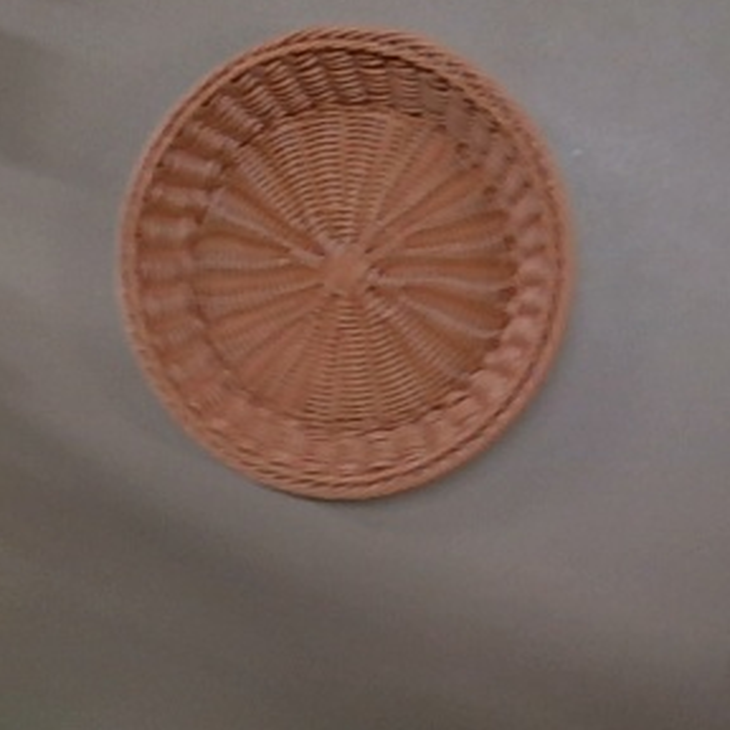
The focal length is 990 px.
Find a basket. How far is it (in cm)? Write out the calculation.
Position in the image: (345, 262)
Endpoints: (345, 29), (345, 500)
Span in the image = 500 - 29 = 471 px
Real span: about 29.5 cm
Distance from the camera = focal length * real span / span in the image = 990 * 29.5 / 471 = 62.0 cm
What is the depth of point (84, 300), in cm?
70.3
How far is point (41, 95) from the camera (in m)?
0.688
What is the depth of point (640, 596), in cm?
68.2
